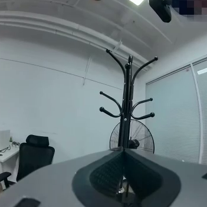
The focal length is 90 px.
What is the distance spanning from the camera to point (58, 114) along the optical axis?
57.20 inches

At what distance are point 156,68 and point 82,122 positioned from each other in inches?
75.71

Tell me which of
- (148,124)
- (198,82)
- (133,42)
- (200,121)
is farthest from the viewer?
(133,42)

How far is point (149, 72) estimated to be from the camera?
1.86 metres

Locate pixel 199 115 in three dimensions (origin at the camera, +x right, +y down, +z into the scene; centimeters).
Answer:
(127.9, 15.3, 77.1)

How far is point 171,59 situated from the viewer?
1351 mm

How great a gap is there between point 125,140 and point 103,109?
0.590ft

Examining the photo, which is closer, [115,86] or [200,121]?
[200,121]

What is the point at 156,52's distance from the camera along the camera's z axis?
5.795 ft

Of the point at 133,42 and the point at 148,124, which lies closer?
the point at 148,124

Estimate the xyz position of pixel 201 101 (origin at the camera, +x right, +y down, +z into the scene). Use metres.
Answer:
(1.320, -0.049, 0.764)

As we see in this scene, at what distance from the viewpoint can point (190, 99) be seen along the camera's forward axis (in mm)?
933

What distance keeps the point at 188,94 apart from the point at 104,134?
1.62 m

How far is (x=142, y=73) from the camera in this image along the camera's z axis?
209.0 centimetres

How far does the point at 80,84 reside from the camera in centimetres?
169.7

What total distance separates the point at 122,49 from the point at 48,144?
2051 mm

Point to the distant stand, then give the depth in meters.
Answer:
(127, 105), 0.416 meters

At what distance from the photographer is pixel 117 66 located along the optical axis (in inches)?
82.83
